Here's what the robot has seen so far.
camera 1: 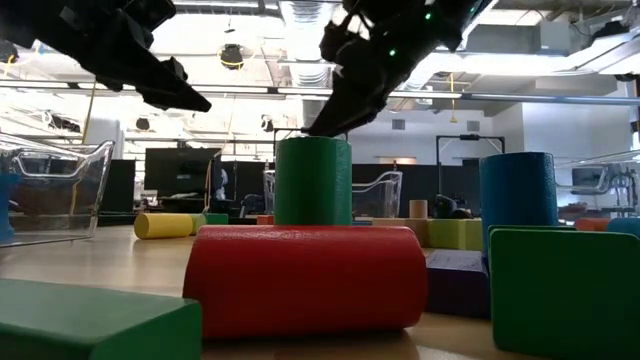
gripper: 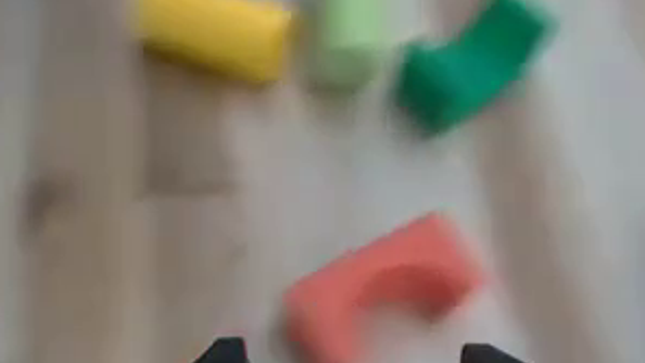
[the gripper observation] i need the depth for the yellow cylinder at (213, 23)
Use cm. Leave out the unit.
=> 28.2
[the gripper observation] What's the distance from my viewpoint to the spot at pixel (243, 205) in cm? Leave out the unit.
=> 27.0
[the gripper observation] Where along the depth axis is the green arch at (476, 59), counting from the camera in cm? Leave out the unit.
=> 29.6
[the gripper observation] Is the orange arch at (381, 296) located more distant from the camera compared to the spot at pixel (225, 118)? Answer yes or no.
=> no
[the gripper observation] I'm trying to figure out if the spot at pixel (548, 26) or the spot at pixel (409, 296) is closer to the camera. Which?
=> spot at pixel (409, 296)
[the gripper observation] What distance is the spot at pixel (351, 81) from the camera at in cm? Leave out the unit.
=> 29.3
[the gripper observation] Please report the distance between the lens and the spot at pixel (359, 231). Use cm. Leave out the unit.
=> 27.0
